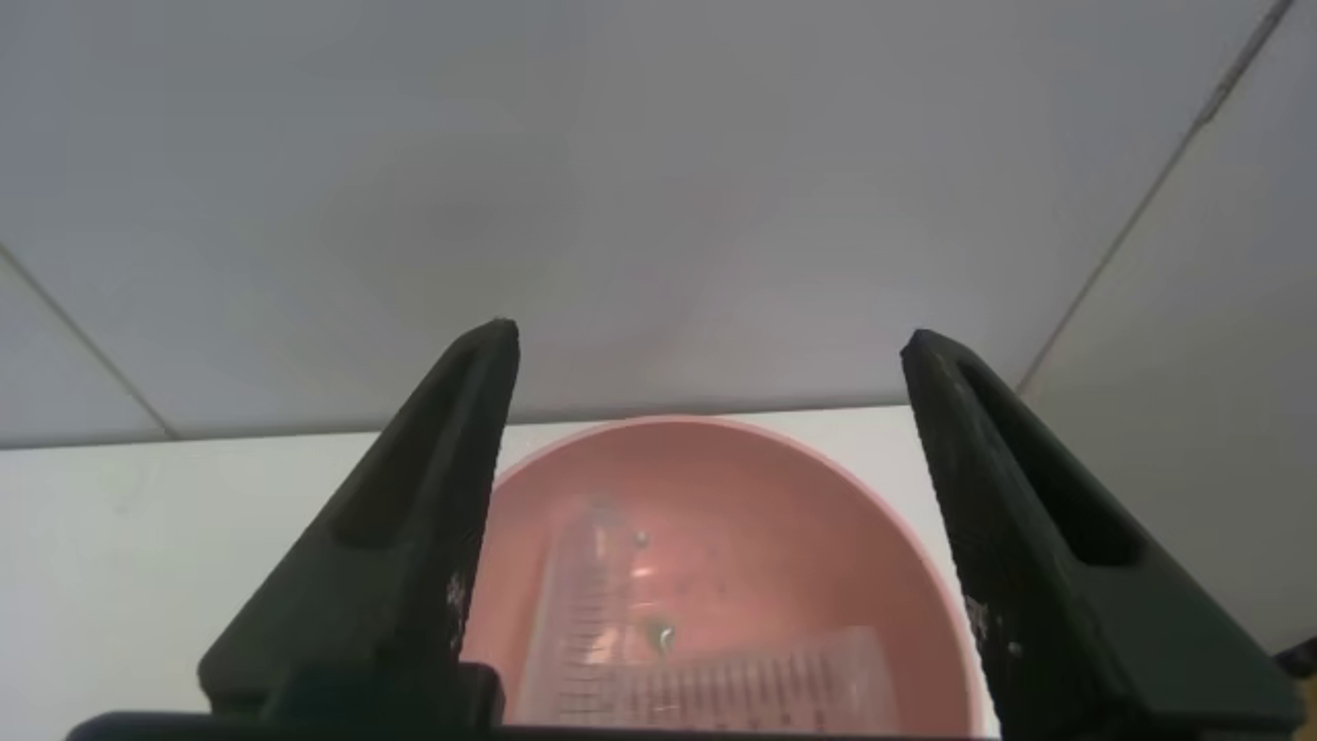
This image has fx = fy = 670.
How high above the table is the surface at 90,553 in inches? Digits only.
0.0
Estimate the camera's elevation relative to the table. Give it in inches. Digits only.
9.4
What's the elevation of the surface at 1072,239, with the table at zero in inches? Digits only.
2.9
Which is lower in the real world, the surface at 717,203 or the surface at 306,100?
surface at 717,203
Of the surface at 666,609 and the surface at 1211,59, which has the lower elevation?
surface at 666,609
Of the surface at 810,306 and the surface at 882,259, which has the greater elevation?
surface at 882,259
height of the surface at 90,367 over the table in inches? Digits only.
1.9
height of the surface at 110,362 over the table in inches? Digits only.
1.9
